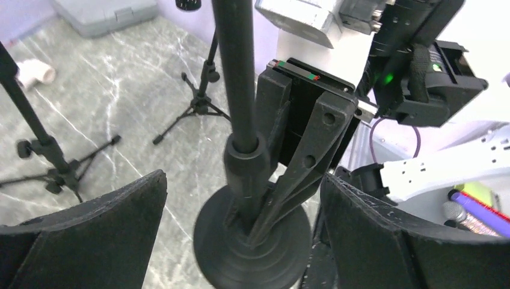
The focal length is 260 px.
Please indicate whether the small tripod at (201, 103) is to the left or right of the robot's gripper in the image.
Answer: left
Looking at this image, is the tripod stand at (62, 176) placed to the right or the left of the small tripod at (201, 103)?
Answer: left
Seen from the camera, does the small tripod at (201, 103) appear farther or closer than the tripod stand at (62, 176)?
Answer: farther
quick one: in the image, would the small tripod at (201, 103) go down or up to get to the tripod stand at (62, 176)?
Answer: down
